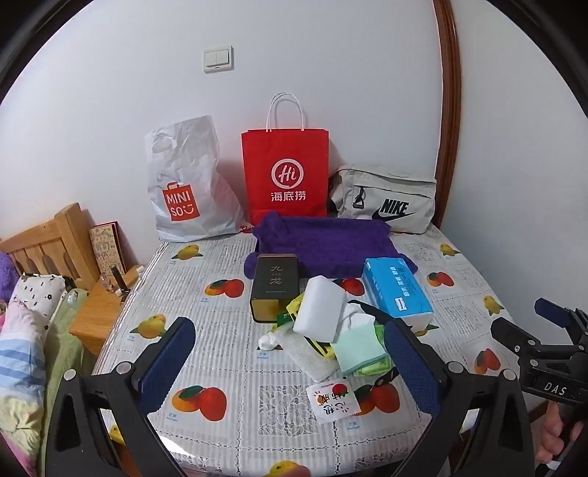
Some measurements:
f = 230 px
Prompt: As seen in the frame, should the blue tissue pack be carried up or down to reach the red paper bag near 286,163?
Response: up

Prompt: To get the grey Nike pouch over to the blue tissue pack, would it have to move closer to the camera or farther from the camera?
Response: closer

Prompt: Which way along the image's horizontal axis does the red paper bag near 286,163 need to go to meet the grey Nike pouch? Reply with left or right.
Response: right

Prompt: To get to the blue tissue pack in this view, which way must the red paper bag near 286,163 slide, left or right?
Response: right

Prompt: In comparison to the white sponge block near 321,307, how is the purple towel near 329,247 placed relative to the camera: farther or closer?
Response: farther

